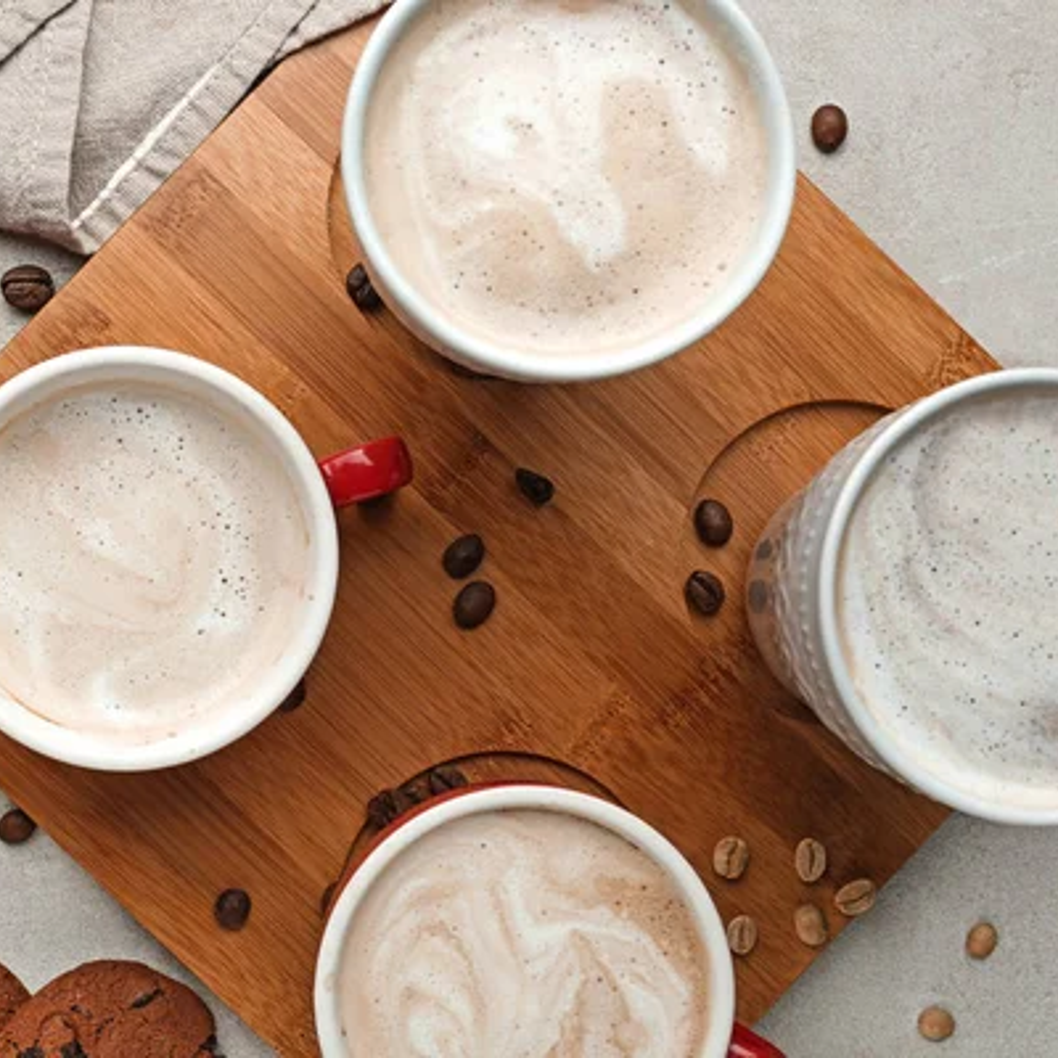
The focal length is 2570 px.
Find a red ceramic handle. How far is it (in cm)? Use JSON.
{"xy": [366, 472], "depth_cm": 55.1}
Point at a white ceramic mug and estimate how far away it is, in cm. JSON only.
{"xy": [218, 395], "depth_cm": 55.2}
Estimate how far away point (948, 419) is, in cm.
52.0
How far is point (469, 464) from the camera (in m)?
0.586
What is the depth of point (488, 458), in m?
0.587
